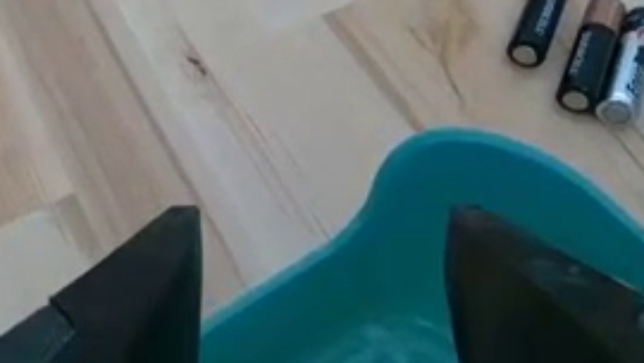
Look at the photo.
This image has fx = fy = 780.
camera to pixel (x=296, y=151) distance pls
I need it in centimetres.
26.2

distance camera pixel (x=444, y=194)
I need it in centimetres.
19.0

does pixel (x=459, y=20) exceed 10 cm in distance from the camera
yep

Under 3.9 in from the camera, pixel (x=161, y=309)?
yep

